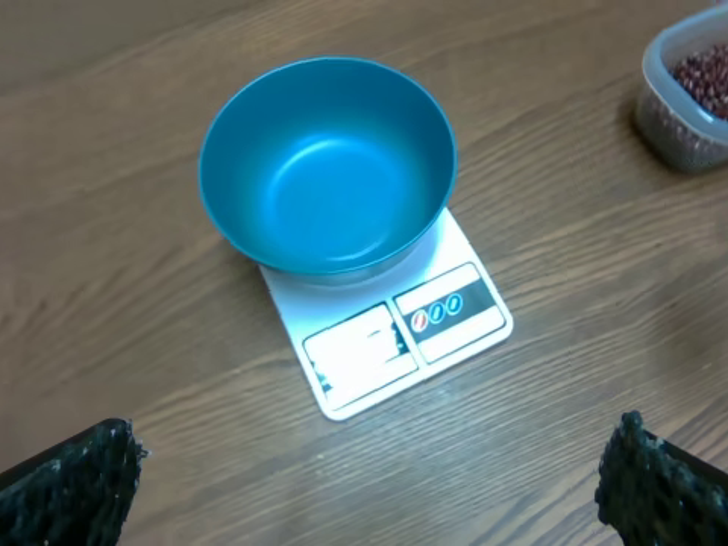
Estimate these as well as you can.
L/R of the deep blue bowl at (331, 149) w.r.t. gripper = left
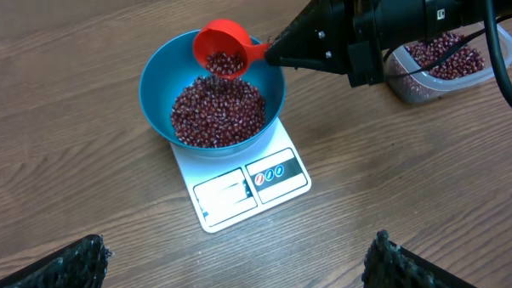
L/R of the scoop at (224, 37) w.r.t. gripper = left
